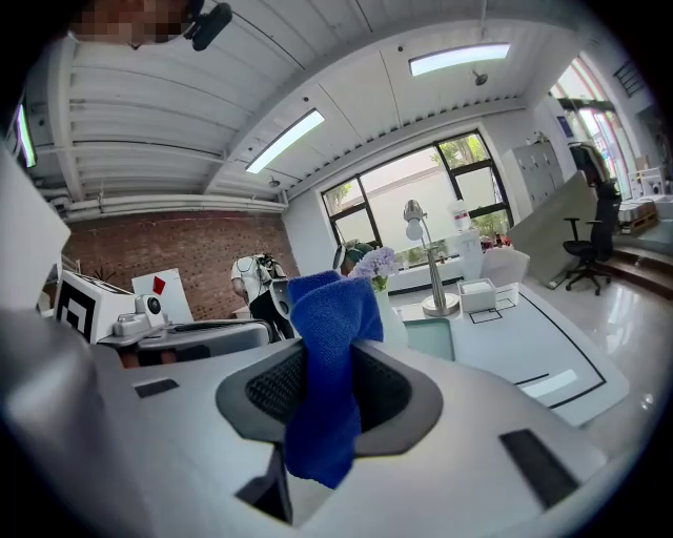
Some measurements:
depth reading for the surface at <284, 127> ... 1.68 m
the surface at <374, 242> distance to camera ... 3.25 m
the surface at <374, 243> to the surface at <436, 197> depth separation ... 0.75 m
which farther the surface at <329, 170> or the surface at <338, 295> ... the surface at <329, 170>
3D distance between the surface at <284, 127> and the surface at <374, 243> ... 2.58 m
